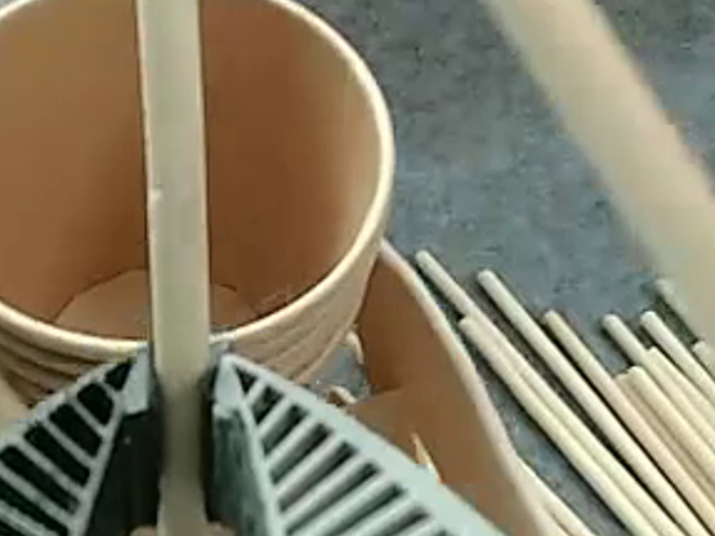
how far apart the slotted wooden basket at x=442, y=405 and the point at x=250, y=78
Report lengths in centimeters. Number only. 6.9
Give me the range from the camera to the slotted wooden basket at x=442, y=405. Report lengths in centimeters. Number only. 19.4
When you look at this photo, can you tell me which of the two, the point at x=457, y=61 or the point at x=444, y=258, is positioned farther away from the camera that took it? point at x=457, y=61
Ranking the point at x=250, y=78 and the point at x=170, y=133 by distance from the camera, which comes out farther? point at x=250, y=78
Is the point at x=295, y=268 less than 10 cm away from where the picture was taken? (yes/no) no
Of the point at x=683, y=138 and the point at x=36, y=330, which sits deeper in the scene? point at x=683, y=138
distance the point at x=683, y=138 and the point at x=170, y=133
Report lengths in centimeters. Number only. 34.9
